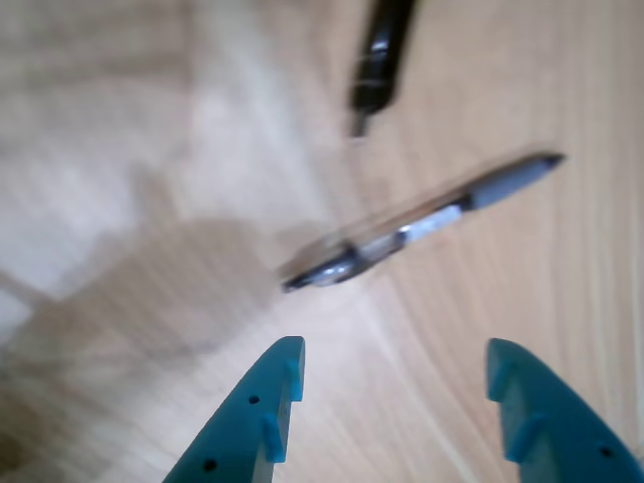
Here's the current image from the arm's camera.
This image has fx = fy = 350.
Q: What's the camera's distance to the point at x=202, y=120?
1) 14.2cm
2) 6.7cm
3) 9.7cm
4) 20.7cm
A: 1)
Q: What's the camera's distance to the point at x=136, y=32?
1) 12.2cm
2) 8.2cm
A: 1)
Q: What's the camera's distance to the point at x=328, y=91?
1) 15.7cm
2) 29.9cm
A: 1)
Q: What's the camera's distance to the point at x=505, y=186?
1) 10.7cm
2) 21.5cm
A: 2)
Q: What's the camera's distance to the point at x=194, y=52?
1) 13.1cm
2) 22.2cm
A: 1)
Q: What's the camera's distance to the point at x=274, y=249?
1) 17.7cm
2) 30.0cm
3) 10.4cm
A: 1)
